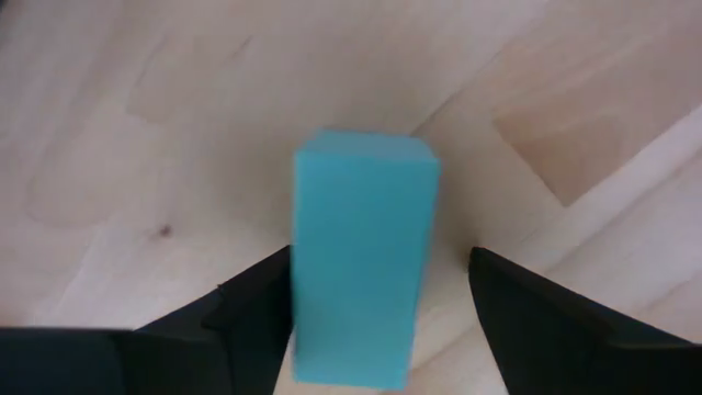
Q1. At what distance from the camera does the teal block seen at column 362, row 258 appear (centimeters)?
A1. 8.0

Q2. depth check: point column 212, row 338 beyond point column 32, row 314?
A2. no

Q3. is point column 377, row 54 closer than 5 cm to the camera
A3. no

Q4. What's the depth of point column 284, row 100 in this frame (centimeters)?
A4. 9.6

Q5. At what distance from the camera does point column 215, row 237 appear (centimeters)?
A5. 11.0

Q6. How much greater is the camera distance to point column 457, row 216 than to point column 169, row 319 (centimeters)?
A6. 4.3

